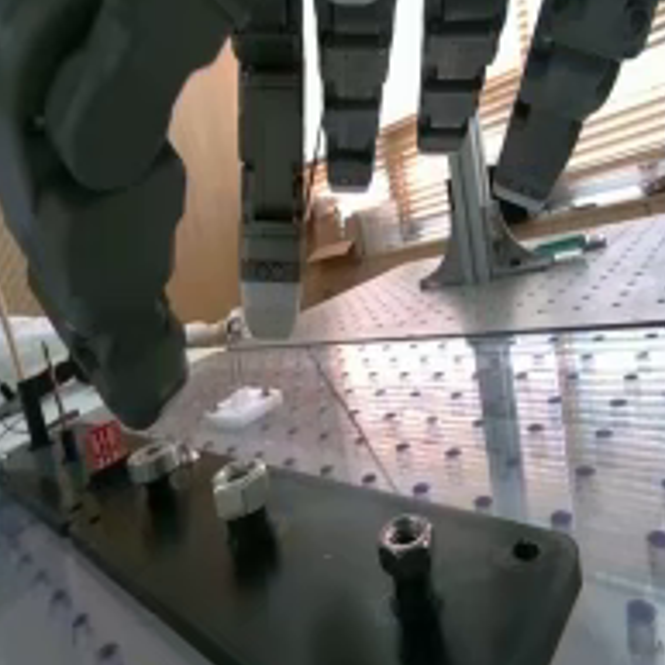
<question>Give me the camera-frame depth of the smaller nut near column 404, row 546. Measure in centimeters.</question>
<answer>11.0 centimeters.</answer>
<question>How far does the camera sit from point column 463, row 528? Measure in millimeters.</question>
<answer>136 millimeters.</answer>
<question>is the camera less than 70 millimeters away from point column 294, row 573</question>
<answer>No.</answer>
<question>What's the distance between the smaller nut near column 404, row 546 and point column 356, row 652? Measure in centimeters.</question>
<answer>2.1 centimeters.</answer>
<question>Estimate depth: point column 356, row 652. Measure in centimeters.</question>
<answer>10.8 centimeters.</answer>
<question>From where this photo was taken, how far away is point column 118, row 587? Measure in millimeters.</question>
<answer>170 millimeters.</answer>
